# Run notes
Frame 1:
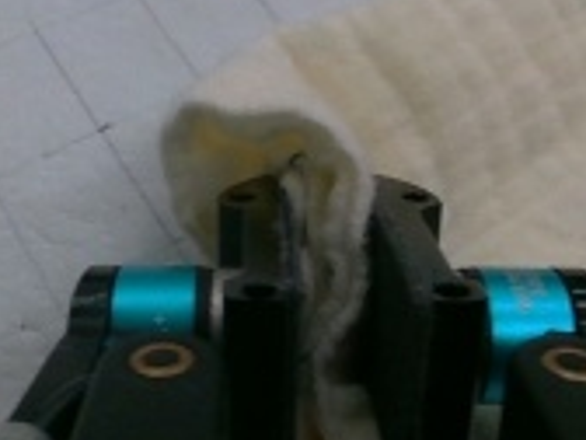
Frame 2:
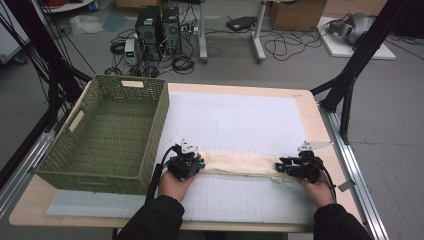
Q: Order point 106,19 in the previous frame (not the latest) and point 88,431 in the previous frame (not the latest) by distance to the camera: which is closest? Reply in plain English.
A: Point 88,431 in the previous frame (not the latest) is nearer.
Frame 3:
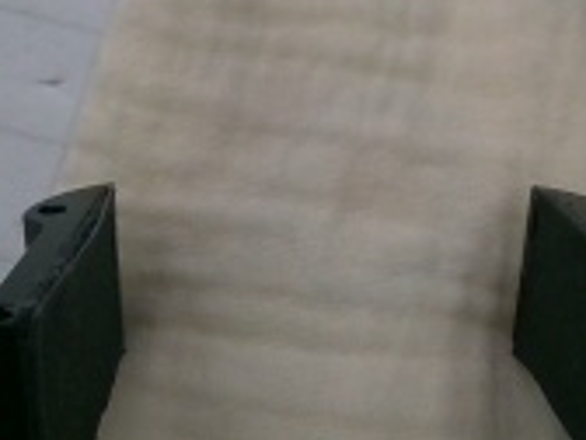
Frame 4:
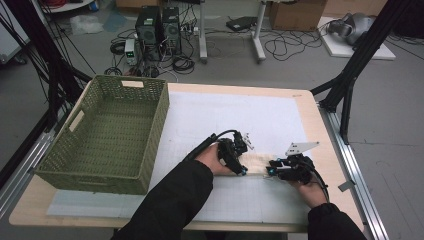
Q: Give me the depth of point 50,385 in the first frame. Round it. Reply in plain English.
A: It's roughly 0.07 m from the lens.
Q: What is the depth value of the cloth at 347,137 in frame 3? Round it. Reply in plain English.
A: Roughly 0.10 m.
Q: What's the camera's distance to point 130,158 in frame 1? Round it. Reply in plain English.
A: The camera is 0.12 m from point 130,158 in frame 1.
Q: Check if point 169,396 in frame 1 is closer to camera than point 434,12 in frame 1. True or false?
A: true
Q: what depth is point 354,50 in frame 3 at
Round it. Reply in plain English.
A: Estimated at 0.11 m.
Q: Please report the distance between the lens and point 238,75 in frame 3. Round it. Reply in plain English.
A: 0.10 m or so.
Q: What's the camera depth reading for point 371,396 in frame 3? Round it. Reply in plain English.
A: It's about 0.10 m away.
